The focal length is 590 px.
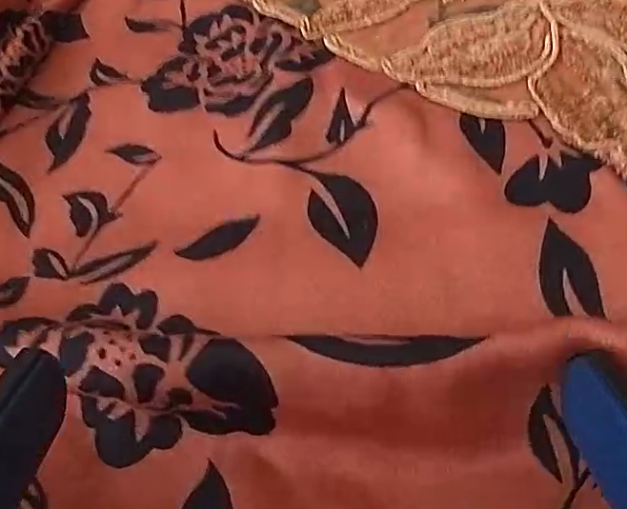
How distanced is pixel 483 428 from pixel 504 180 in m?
0.065

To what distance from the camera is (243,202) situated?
0.534 feet

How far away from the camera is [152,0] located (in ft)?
0.760

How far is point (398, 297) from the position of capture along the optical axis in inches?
5.36

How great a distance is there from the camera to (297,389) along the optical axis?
0.381 ft

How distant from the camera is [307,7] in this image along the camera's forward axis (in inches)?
8.01

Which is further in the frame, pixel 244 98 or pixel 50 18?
pixel 50 18

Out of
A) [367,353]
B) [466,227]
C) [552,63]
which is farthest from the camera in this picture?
[552,63]

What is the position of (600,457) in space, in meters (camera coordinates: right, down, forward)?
(0.051, 0.038, 0.093)

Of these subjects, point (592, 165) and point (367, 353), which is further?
point (592, 165)

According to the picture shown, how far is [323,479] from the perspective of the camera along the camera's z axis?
119 millimetres

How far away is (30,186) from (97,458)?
106 millimetres

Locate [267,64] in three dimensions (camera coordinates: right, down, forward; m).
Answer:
(-0.016, -0.064, 0.188)

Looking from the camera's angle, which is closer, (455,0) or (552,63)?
(552,63)

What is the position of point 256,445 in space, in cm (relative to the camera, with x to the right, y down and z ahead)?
(-1.2, 4.3, 12.6)

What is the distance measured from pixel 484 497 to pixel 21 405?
0.090 meters

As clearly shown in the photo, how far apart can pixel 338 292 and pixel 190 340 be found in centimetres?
3.7

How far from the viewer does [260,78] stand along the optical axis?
0.188 m

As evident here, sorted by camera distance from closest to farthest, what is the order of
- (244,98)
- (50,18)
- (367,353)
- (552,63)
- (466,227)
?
(367,353) < (466,227) < (552,63) < (244,98) < (50,18)

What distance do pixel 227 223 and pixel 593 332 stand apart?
98mm

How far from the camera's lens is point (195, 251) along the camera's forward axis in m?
0.157

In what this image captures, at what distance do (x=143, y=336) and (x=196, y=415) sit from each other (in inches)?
0.85

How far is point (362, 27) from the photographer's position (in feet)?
0.626
